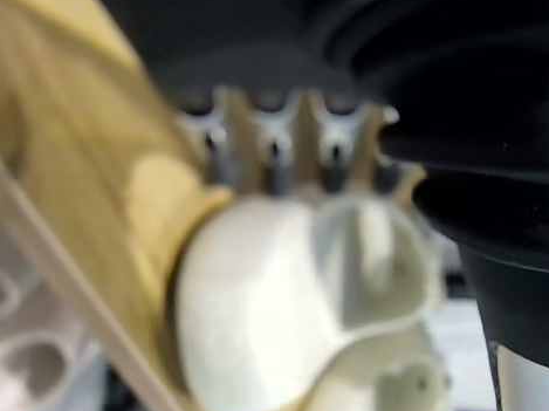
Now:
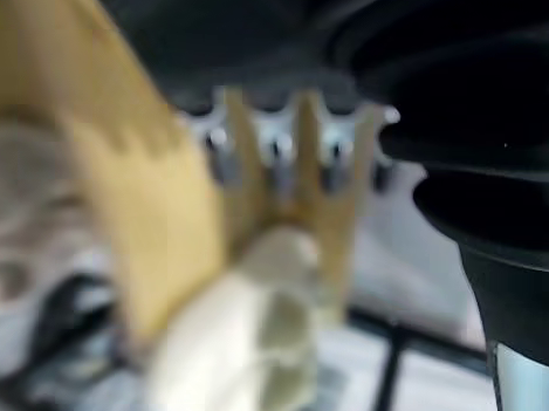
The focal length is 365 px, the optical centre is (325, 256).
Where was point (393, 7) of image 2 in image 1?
on the gripper
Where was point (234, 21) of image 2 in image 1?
on the gripper
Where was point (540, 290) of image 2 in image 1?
on the gripper
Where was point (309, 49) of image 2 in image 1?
on the gripper
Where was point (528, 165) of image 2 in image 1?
on the gripper
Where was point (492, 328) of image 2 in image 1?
on the gripper
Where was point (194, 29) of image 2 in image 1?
on the gripper
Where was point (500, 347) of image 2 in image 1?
on the gripper
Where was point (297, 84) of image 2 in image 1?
on the gripper
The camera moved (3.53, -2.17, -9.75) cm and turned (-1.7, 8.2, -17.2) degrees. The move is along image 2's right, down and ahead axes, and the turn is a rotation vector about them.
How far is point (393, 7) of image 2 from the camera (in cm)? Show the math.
Same point in image 1: it moves with the camera, so can't triangulate
Depth ≈ 6.4 cm
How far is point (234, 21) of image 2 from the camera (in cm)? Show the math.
Same point in image 1: it moves with the camera, so can't triangulate
Depth ≈ 7.5 cm
